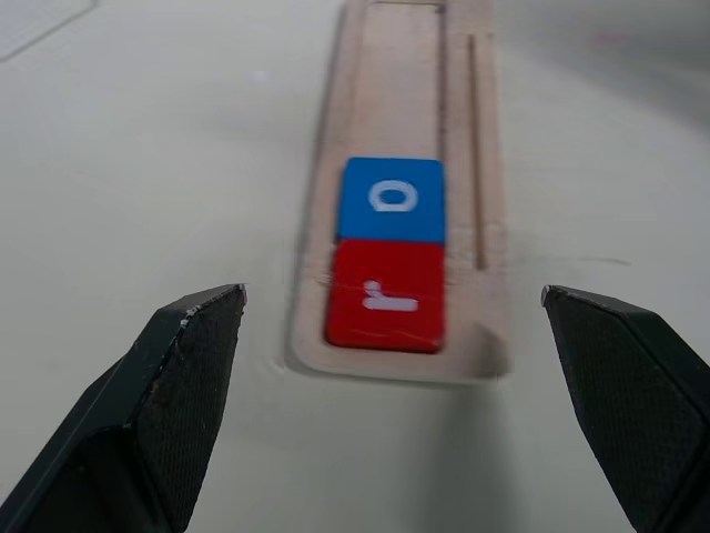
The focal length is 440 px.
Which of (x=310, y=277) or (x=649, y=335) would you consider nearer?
(x=649, y=335)

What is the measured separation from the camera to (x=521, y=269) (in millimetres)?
123

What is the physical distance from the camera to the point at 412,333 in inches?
4.43

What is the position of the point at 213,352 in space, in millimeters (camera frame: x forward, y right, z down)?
(82, -26, 16)

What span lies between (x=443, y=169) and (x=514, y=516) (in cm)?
9.7

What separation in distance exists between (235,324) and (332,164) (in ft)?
0.225

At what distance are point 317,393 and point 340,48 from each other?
12.9 cm

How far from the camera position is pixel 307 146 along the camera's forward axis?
0.479 ft

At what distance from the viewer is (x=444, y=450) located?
0.339ft

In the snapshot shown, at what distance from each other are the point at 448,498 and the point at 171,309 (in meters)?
0.074

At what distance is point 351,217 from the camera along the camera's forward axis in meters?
0.129

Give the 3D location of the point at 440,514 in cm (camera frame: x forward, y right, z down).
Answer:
(9.7, 1.9, 5.5)

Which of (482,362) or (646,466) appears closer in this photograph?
(646,466)

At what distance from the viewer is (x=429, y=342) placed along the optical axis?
0.366 ft

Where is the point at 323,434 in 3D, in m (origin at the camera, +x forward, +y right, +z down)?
(0.105, -0.007, 0.040)

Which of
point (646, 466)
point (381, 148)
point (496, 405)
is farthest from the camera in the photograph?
point (381, 148)

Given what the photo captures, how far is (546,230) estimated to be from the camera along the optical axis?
12.8 cm

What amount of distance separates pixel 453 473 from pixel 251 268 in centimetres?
7.5

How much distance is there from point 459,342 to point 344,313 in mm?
31

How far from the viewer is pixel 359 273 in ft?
0.394

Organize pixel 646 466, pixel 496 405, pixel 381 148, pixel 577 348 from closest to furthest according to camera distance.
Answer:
pixel 646 466 → pixel 577 348 → pixel 496 405 → pixel 381 148

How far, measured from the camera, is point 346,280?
4.71 inches

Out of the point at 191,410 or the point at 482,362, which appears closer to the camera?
the point at 191,410
